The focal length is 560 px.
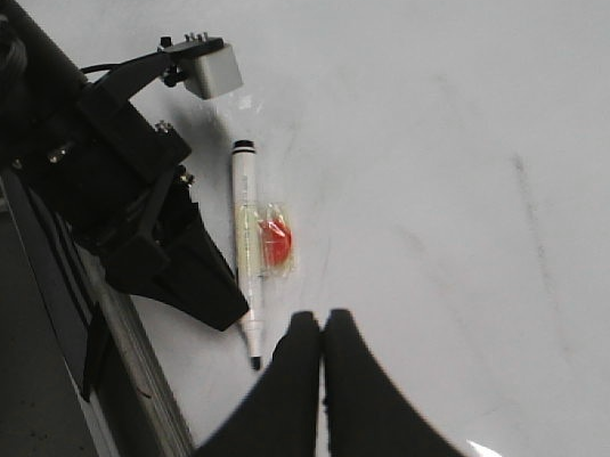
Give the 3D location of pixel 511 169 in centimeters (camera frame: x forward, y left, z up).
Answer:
(30.7, -11.5, 3.3)

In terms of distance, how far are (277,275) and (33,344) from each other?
1.097 m

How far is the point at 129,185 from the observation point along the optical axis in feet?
0.884

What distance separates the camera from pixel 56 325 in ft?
2.379

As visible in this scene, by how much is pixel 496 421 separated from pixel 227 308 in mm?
153

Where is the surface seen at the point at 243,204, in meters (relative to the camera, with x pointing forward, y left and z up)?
(0.364, 0.040, 0.016)

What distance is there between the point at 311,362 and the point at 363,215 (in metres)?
0.248

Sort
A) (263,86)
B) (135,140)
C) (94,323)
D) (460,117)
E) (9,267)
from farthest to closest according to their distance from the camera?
(9,267), (94,323), (263,86), (460,117), (135,140)

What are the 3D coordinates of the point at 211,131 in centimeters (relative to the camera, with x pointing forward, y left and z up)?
(38.8, 6.5, 6.8)

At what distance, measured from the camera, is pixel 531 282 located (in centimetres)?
29.1

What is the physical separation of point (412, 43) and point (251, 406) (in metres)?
0.312

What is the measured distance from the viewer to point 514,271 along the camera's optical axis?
0.969 ft

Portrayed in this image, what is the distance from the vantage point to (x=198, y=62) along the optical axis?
284mm

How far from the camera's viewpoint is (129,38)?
438 mm

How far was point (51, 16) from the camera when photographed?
473 millimetres

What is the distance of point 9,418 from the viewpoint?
116.5 centimetres

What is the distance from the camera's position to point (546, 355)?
0.923 feet

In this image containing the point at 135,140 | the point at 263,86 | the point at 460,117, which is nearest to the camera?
the point at 135,140

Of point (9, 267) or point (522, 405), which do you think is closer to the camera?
point (522, 405)

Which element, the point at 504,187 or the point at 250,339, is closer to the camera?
the point at 504,187

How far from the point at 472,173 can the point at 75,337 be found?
1.680ft

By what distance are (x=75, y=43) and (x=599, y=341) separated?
428mm

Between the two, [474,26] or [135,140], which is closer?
[135,140]
